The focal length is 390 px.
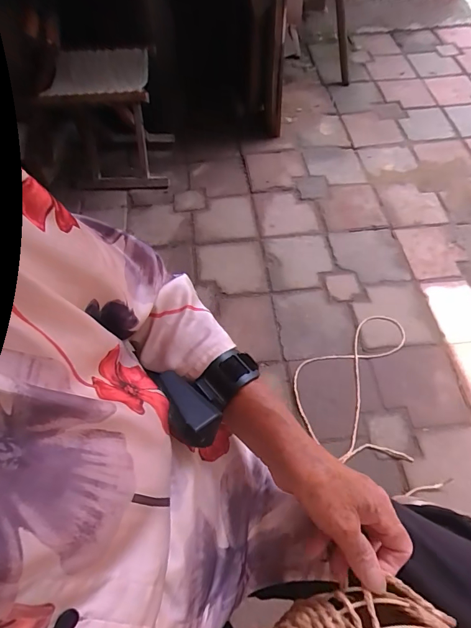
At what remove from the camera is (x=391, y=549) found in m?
0.306

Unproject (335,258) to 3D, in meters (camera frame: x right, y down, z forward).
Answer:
(0.295, -0.163, 1.137)

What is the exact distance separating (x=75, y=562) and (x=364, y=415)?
0.803m

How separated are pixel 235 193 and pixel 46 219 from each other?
3.695 ft

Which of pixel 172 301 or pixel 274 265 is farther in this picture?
pixel 274 265

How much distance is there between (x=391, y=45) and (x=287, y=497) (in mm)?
2099

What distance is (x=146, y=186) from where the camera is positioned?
1.307 m

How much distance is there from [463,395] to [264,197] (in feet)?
2.702

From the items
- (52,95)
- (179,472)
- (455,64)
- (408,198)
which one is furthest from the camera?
(455,64)

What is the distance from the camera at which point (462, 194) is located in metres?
1.295

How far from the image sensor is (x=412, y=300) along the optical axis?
41.71 inches

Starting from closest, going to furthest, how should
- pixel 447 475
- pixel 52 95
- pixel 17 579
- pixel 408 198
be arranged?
pixel 17 579 < pixel 447 475 < pixel 52 95 < pixel 408 198

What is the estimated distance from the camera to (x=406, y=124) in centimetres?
149.6

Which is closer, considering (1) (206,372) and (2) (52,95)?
(1) (206,372)

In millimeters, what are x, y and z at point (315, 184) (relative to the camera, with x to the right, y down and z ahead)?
(271, -441, 1317)

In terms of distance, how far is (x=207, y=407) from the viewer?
0.316 meters

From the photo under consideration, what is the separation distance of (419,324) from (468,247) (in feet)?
1.139

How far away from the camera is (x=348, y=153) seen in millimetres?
1405

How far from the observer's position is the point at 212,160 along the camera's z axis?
1409mm

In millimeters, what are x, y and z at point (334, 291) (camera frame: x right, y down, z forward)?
(277, -62, 1081)

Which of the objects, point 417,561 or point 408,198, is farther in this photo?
point 408,198

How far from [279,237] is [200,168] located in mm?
435

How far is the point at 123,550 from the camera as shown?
227 millimetres
